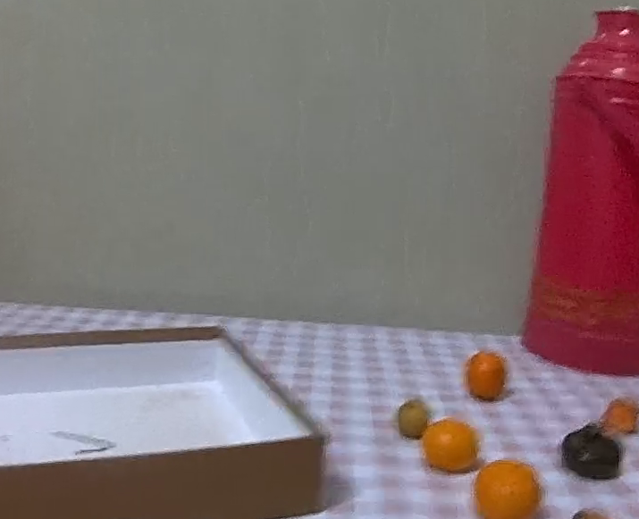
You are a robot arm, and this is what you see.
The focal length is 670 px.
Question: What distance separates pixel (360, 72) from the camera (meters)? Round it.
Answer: Pixel (360, 72) sits about 0.71 meters away.

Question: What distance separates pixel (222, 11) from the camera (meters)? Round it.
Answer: Pixel (222, 11) sits about 0.71 meters away.

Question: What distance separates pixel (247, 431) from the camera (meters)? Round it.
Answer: Pixel (247, 431) sits about 0.42 meters away.

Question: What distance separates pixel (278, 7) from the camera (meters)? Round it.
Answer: Pixel (278, 7) sits about 0.70 meters away.

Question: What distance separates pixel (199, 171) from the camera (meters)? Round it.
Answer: Pixel (199, 171) sits about 0.73 meters away.

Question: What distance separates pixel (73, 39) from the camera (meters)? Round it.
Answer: Pixel (73, 39) sits about 0.71 meters away.

